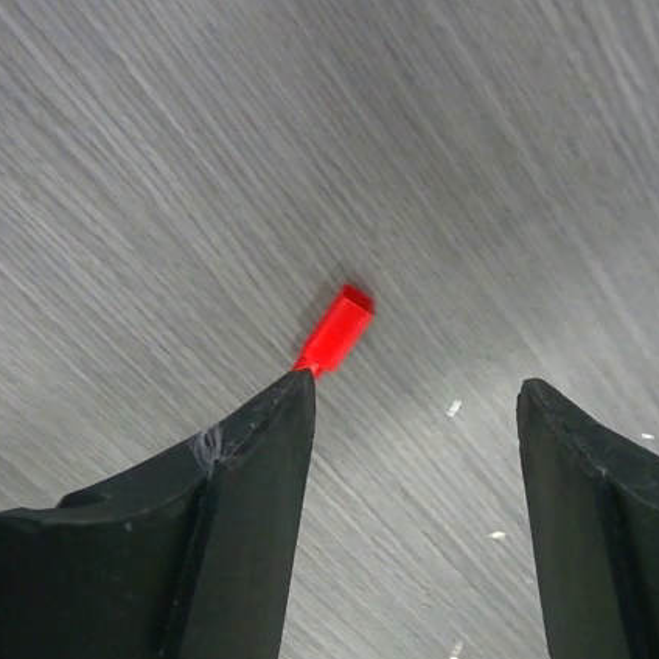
Q1. How far to go forward till I'm level with the small magenta plastic cap?
A) 3.7 inches B) 6.5 inches C) 1.2 inches D) 2.2 inches
A1. C

Q2. Which direction and how far sideways to align the fingertips with the small magenta plastic cap?
A2. Left: 0.7 inches

